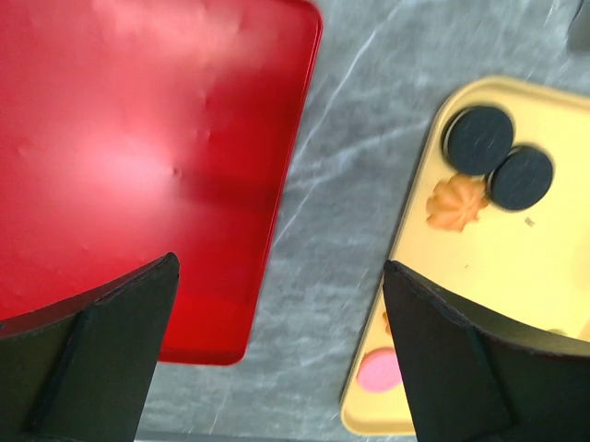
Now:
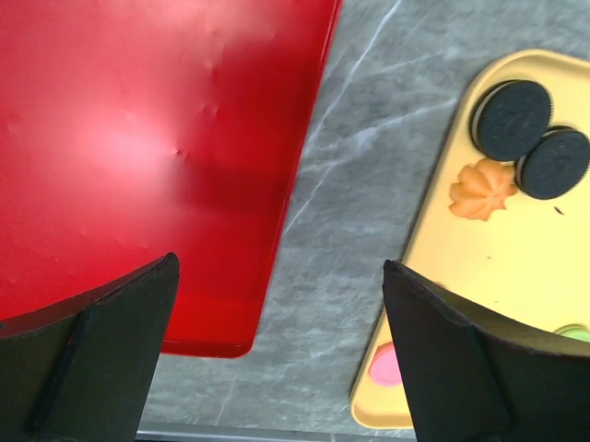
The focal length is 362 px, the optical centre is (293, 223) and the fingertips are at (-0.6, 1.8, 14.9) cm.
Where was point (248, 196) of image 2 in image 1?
[239, 210]
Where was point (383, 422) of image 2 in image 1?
[372, 428]
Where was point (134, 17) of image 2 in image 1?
[135, 53]
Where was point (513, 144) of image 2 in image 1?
[482, 161]
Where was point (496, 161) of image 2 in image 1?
[467, 177]
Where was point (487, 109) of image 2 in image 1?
[455, 130]
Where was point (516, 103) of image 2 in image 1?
[481, 125]
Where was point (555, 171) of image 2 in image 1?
[522, 185]
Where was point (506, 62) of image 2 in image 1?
[471, 88]
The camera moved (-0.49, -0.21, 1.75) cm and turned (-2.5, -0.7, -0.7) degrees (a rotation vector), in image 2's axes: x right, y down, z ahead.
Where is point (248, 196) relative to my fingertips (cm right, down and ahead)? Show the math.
Match in image 1: (239, 210)
Lens distortion: small
Corrected for the turn = (239, 210) rotated by (2.5, 0.7, 0.7) degrees = (244, 194)
Shift in x = 244 - 248 = -4 px, too small to triangulate
Depth ≈ 21.6 cm
Right of the camera = (x - centre x) · depth / focal length = (248 - 293) · 21.6 / 362 = -2.7 cm
Down from the camera = (y - centre y) · depth / focal length = (196 - 223) · 21.6 / 362 = -1.6 cm
Offset = (right, down, depth) - fingertips = (-2.7, -1.6, 21.6) - (-0.6, 1.8, 14.9) = (-2.1, -3.4, 6.7) cm
Would the fingertips close on that exact spot? no
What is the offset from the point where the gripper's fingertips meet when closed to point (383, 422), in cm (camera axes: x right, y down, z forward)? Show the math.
Match in image 1: (372, 428)
Lens distortion: small
Corrected for the turn = (372, 428) rotated by (2.5, 0.7, 0.7) degrees = (372, 409)
Shift in y = 409 - 422 = -13 px
Pixels from centre = 409 - 223 = 186 px
Depth = (focal length · move down - pixels from centre · move ahead) / shift = (362 · (-0.21) - 186 · 1.75) / (-13) = (-76.02 - 325.5) / (-13) = -401.52 / (-13) = 30.9 cm
Right of the camera ≈ 7.7 cm
Down from the camera ≈ 17.2 cm
Offset = (right, down, depth) - fingertips = (7.7, 17.2, 30.9) - (-0.6, 1.8, 14.9) = (8.3, 15.4, 16.0) cm
Would the fingertips close on that exact spot? no
